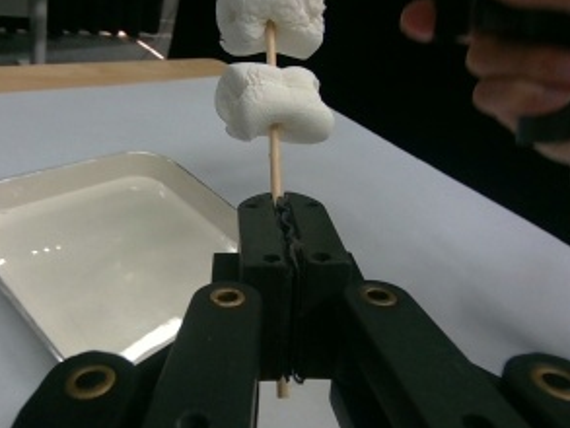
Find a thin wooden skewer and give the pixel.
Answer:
(273, 166)

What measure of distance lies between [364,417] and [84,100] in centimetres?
39.1

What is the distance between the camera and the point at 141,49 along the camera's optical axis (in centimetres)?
225.0

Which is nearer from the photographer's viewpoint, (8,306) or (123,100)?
(8,306)

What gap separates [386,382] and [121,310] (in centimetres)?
18.5

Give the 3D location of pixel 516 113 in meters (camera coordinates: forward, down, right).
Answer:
(0.212, -0.047, 0.108)

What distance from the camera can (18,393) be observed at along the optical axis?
6.44 inches

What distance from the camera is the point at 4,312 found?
18.8 centimetres

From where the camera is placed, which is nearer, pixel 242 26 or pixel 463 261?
pixel 242 26

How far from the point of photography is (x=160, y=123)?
0.39 m

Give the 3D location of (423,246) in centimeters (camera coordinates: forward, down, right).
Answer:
(38.2, 2.8, 11.8)

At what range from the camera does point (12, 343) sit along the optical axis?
179 mm

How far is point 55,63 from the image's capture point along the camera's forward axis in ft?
5.77

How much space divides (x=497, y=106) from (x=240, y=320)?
19.2cm

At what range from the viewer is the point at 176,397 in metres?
0.05

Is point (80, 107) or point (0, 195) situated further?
point (80, 107)

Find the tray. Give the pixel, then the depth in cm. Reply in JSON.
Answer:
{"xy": [96, 246], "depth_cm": 24.1}

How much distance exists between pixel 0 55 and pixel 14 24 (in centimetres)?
22.9

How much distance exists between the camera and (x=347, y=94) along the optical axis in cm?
91.8
